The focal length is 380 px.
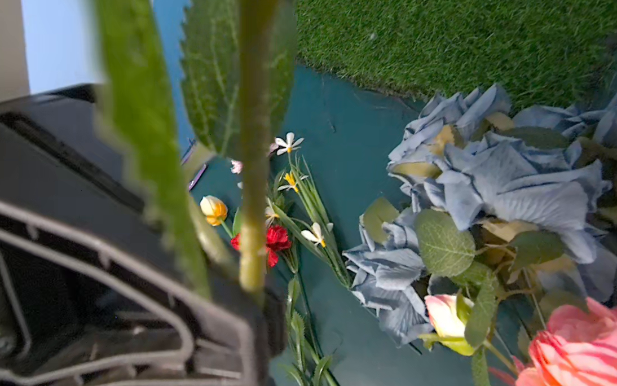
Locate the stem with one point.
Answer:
(250, 106)

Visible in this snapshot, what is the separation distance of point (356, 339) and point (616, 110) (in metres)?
0.241

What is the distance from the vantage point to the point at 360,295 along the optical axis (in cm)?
31.6

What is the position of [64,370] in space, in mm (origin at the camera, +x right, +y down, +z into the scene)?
(-57, 39, 80)

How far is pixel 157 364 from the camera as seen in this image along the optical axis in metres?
0.077

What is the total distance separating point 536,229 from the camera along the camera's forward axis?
233mm

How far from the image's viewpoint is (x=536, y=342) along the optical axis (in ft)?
0.700

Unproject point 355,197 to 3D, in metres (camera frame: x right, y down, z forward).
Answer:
(0.046, 0.004, 0.425)

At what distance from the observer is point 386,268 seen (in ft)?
1.030

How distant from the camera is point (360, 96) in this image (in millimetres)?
476

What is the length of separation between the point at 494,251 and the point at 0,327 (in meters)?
0.242

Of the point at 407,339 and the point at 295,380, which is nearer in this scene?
the point at 407,339

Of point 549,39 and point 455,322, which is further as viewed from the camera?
point 549,39

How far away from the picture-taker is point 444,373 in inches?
12.50

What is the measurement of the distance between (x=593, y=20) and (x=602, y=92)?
0.063m

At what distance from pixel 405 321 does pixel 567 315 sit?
114 millimetres

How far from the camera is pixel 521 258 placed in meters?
0.231

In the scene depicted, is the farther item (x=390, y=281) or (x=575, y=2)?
(x=575, y=2)
